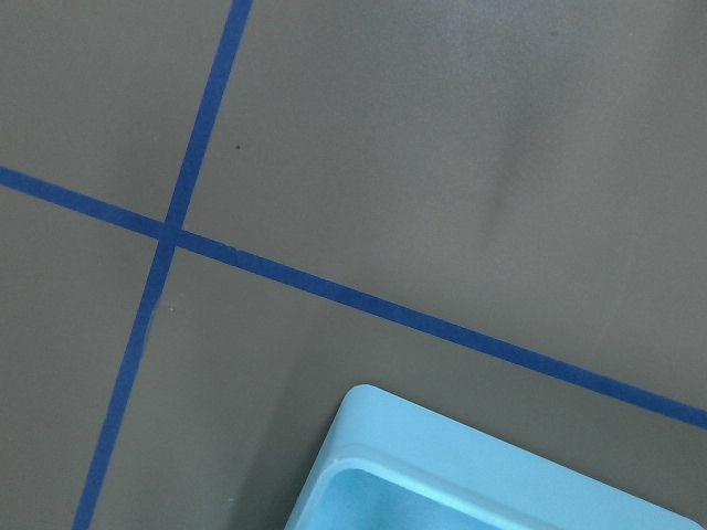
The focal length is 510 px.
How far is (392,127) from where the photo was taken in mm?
286

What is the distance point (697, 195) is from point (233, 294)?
10.62 inches

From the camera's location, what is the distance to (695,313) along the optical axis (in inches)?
11.47

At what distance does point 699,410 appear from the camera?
29.8 centimetres

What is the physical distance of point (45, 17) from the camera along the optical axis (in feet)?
0.943

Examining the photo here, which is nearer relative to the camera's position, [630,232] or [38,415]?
[630,232]

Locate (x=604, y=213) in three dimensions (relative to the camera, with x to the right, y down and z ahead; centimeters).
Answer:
(14.1, -2.8, 28.7)

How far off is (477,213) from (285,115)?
12.2 centimetres

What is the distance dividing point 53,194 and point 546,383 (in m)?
0.311

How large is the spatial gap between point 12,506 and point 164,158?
0.804ft

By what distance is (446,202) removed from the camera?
0.290 meters

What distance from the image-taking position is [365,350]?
0.993 ft

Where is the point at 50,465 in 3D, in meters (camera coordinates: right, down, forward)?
(-0.192, 0.128, 0.321)

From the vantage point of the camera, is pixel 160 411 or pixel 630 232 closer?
pixel 630 232

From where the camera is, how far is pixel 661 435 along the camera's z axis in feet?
0.986

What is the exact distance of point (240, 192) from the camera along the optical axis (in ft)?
0.965

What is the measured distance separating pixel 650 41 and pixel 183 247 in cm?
28.4

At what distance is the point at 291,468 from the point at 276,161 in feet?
0.613

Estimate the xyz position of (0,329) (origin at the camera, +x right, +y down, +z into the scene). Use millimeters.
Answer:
(-216, 41, 311)

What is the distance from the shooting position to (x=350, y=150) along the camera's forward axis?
28.8 cm
